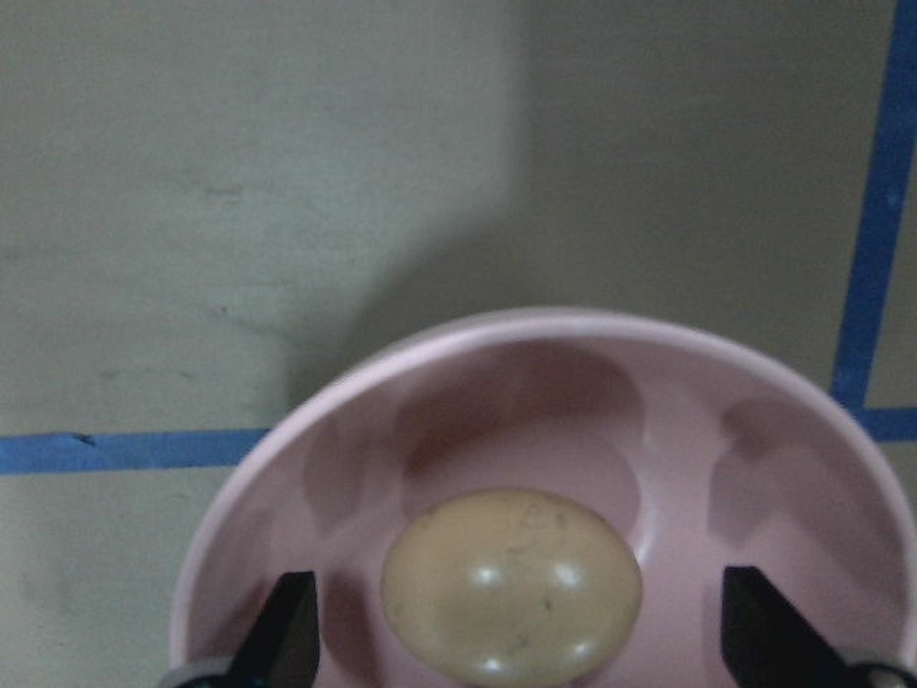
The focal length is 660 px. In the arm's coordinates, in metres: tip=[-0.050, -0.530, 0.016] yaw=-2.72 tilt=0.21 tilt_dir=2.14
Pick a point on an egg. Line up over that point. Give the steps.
Egg: at (513, 588)
Where the gripper would land: (506, 540)
Error right in the picture ~ -0.004 m
Error up in the picture ~ 0.023 m, ignoring height (the point only appears below the landing spot because of the viewpoint)
Picture right, in the arm's axes = (cos(yaw), sin(yaw)) = (cos(-2.72), sin(-2.72)) = (-0.912, -0.409)
Picture up, in the arm's axes = (-sin(yaw), cos(yaw)) = (0.409, -0.912)
Move = error right * picture right + error up * picture up = -0.004 * (-0.912, -0.409) + 0.023 * (0.409, -0.912) = (0.013, -0.019) m
Goal = tip + move = (-0.050, -0.530) + (0.013, -0.019) = (-0.037, -0.549) m
Length of the move = sqrt(0.013**2 + (-0.019)**2) = 0.023 m
Lined up already (within 0.02 m)? 0.023 >= 0.02, so no
